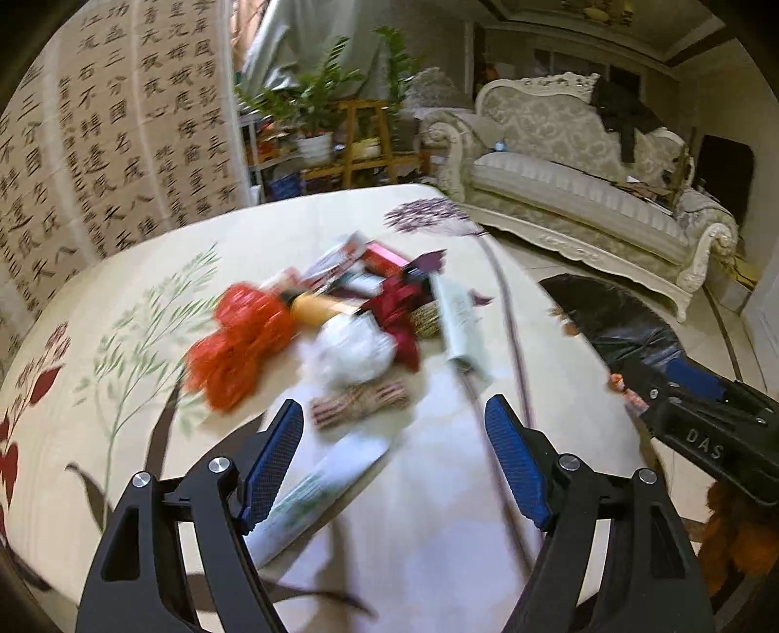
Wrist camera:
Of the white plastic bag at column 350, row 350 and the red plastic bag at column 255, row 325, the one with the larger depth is the red plastic bag.
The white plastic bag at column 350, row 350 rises 4.3 cm from the table.
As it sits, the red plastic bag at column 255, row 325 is 4.4 cm tall.
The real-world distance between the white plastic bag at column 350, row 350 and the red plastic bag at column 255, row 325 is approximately 6.7 cm.
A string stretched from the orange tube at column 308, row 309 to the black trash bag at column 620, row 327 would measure 45.7 cm.
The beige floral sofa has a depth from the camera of 130.5 cm.
